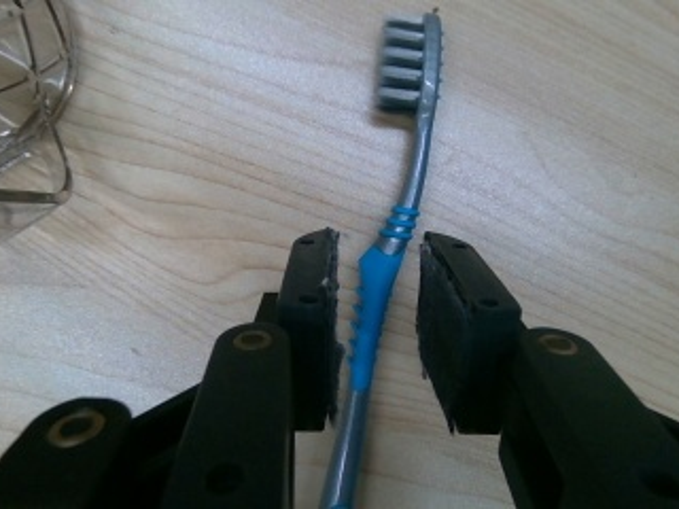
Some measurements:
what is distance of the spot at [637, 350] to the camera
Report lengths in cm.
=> 13.6cm
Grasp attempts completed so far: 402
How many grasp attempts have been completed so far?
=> So far, 402 grasp attempts have been completed.
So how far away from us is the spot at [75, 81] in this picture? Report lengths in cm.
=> 13.4cm
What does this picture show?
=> A blue and grey toothbrush lies on a light wood-grain surface between the two open black jaws of a gripper, with part of a clear and metal wire object at the top left.
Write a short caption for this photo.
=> A black gripper is poised around a blue and grey toothbrush.
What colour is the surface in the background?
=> Light beige
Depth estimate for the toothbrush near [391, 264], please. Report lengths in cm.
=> 12.0cm
